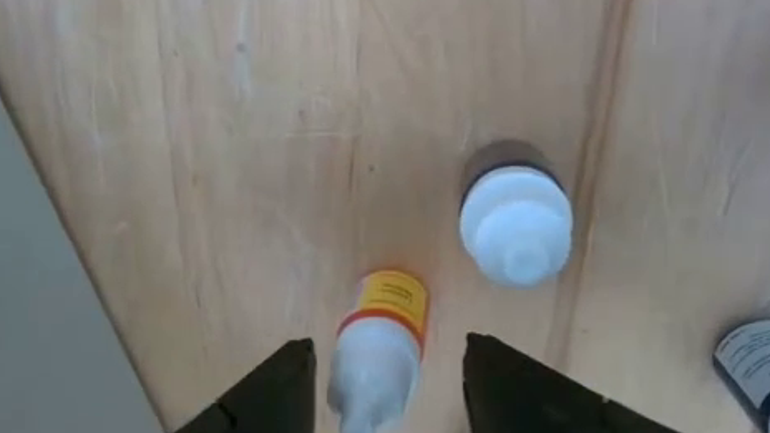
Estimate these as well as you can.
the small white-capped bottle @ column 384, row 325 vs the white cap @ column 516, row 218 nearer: The white cap
